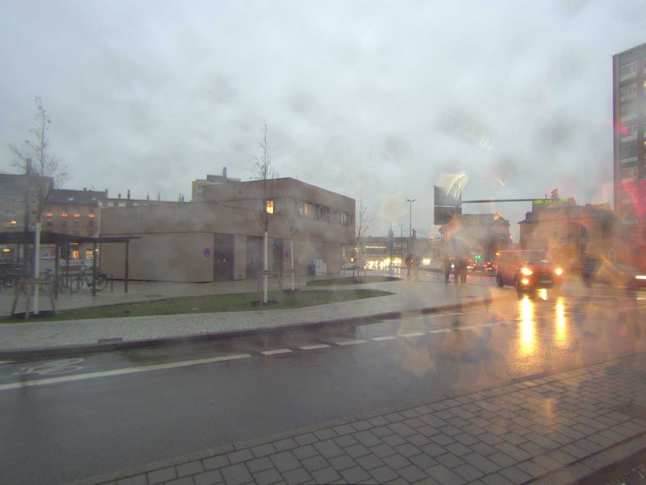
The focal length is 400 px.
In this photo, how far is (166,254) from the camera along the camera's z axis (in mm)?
24620

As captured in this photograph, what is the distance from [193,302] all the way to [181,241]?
32.8ft

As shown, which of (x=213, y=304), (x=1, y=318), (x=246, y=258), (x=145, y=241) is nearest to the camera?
(x=1, y=318)

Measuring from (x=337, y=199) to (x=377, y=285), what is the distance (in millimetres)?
20093

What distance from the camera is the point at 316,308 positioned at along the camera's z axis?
10.9m

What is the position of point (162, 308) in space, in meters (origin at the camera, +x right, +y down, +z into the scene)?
(-5.14, 2.03, 13.11)

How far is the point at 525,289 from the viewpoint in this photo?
18.2 meters

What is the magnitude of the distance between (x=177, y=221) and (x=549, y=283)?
67.1 feet

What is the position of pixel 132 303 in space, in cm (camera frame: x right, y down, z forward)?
(-700, 216, 1515)

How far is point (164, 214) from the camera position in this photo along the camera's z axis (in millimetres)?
24817

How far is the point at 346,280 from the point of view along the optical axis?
25.1 meters

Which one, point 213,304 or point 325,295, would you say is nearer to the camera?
point 213,304

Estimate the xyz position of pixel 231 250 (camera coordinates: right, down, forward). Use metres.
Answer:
(-5.84, 0.51, 25.99)

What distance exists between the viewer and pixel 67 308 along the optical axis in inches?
521

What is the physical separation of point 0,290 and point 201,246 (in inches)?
352

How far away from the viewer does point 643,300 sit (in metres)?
24.0

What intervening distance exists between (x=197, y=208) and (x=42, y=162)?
1200 centimetres

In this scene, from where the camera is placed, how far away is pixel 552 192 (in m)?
27.3

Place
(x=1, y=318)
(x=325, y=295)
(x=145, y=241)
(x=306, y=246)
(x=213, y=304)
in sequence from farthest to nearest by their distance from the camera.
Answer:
(x=306, y=246) → (x=145, y=241) → (x=325, y=295) → (x=213, y=304) → (x=1, y=318)

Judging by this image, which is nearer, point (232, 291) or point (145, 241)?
point (232, 291)

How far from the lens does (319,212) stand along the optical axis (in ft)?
118

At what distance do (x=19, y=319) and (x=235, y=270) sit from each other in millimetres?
16180

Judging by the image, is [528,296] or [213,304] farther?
[528,296]
